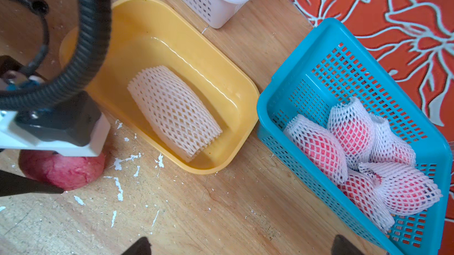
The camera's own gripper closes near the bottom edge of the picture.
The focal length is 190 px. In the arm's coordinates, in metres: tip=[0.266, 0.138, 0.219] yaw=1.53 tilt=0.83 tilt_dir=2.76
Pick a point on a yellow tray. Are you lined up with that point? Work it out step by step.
Yellow tray: at (154, 38)
Spot straight below the gripper: (196, 217)
Gap right in the image ≈ -0.092 m
Gap up in the image ≈ 0.269 m
Image right, in the arm's axes = (cos(yaw), sin(yaw)) = (cos(1.53), sin(1.53)) = (0.041, 0.999)
Image up, in the arm's axes = (-sin(yaw), cos(yaw)) = (-0.999, 0.041)
Move = gap right × image right + gap up × image up = -0.092 × (0.041, 0.999) + 0.269 × (-0.999, 0.041) = (-0.273, -0.081) m
Goal = tip + move = (0.266, 0.138) + (-0.273, -0.081) = (-0.007, 0.057) m
Distance to move = √((-0.273)² + (-0.081)²) = 0.285 m
Lined up (within 0.02 m)? 0.285 ≥ 0.02, so no
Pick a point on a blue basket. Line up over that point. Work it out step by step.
Blue basket: at (330, 69)
Spot straight below the gripper: (196, 217)
Gap right in the image ≈ 0.249 m
Gap up in the image ≈ 0.270 m
Image right, in the arm's axes = (cos(yaw), sin(yaw)) = (cos(1.53), sin(1.53)) = (0.041, 0.999)
Image up, in the arm's axes = (-sin(yaw), cos(yaw)) = (-0.999, 0.041)
Move = gap right × image right + gap up × image up = 0.249 × (0.041, 0.999) + 0.270 × (-0.999, 0.041) = (-0.260, 0.260) m
Goal = tip + move = (0.266, 0.138) + (-0.260, 0.260) = (0.006, 0.398) m
Distance to move = √((-0.260)² + 0.260²) = 0.368 m
Lined up to begin with (within 0.02 m)? 0.368 ≥ 0.02, so no
